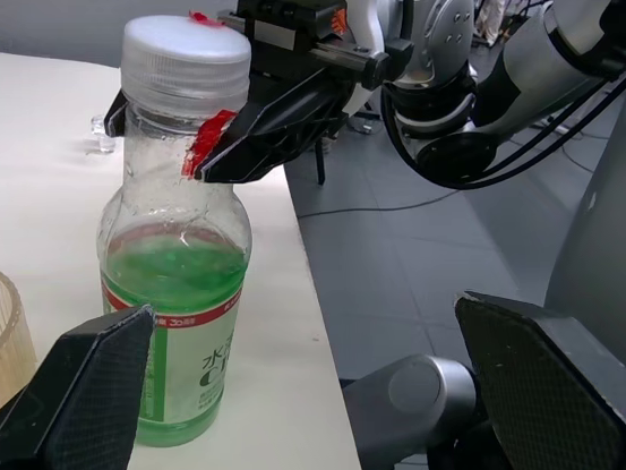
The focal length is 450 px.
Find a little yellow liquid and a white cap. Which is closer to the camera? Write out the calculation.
Little yellow liquid: pixel (185, 272), depth ≈ 16.5 cm
White cap: pixel (185, 67), depth ≈ 12.4 cm
Compare the depths: 12.4 < 16.5
Answer: white cap
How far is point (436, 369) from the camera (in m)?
0.428
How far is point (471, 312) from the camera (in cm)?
9.2
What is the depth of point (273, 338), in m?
0.302
